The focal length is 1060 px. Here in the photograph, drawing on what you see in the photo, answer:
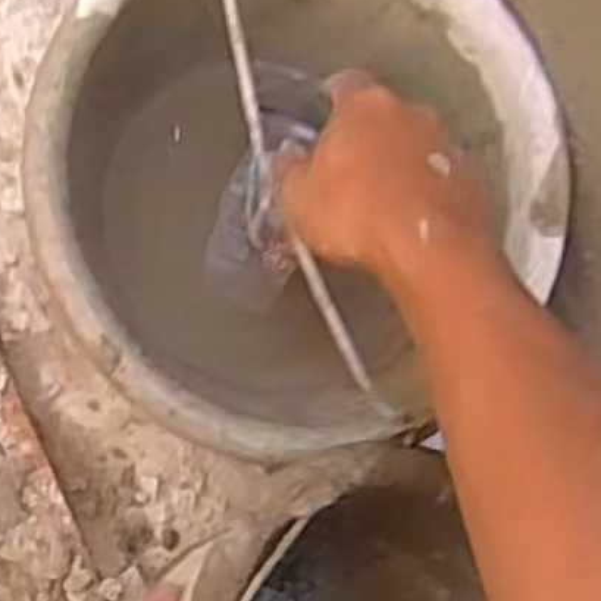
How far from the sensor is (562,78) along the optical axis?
0.54 metres

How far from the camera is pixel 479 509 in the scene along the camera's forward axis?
0.37m

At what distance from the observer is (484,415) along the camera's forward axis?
0.38 meters

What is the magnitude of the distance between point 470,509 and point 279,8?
1.002 ft

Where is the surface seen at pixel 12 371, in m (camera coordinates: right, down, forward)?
(-0.173, 0.041, 0.621)

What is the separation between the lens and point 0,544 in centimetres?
58.0

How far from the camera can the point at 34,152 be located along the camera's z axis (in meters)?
0.49

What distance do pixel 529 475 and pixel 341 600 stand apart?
27.6 centimetres

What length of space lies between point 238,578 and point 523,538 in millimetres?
141

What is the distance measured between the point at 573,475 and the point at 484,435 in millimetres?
43

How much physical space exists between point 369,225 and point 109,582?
272 millimetres

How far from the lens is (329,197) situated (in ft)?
1.57

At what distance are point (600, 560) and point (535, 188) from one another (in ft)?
0.84

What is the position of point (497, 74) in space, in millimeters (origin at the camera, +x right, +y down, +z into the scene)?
(92, -106, 547)

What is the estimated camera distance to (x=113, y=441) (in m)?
0.63

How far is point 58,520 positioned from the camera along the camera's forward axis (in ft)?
1.93

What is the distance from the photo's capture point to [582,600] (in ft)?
1.04

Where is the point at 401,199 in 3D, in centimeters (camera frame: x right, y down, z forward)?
(4.1, -4.1, 45.9)
